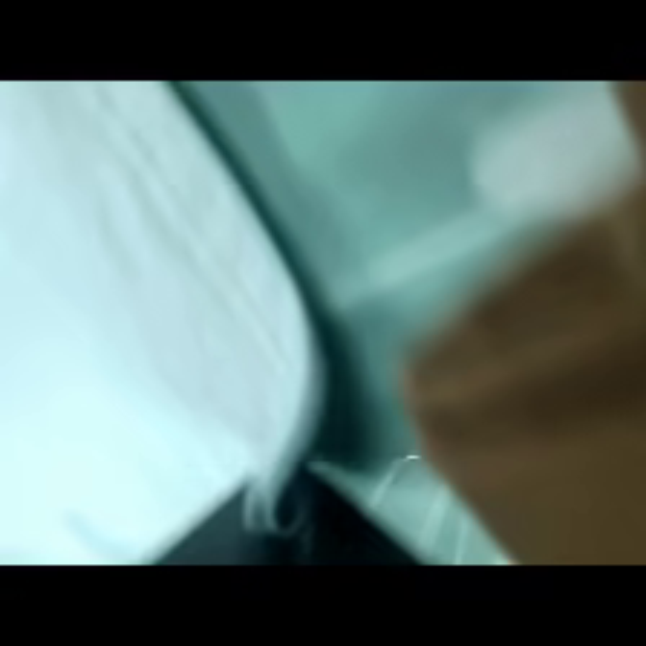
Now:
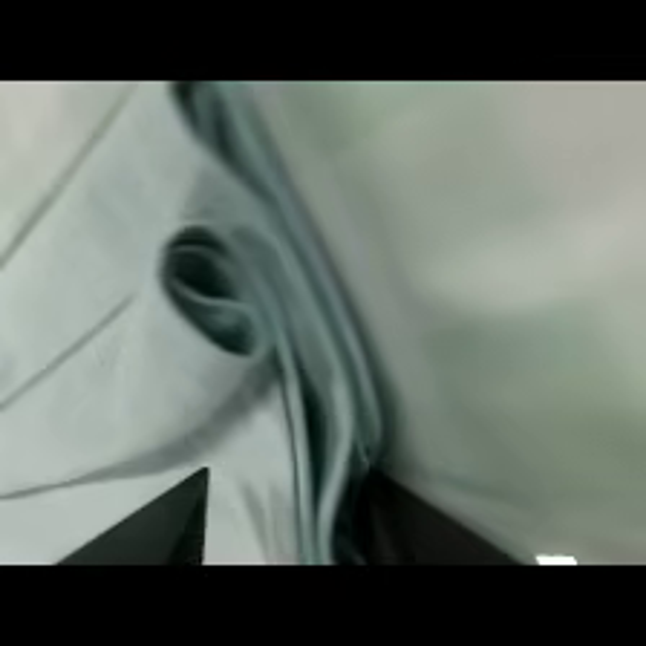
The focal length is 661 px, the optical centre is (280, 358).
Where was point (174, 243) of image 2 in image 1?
out of view
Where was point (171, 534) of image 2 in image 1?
on the gripper
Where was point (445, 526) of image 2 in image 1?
on the gripper
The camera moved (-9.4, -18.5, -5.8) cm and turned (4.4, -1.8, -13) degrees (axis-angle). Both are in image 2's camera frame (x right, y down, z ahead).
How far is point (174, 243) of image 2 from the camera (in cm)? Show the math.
Match in image 1: out of view, so can't triangulate
Estimated depth ≈ 18.2 cm
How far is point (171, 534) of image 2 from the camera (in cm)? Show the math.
Match in image 1: it moves with the camera, so can't triangulate
Estimated depth ≈ 14.8 cm
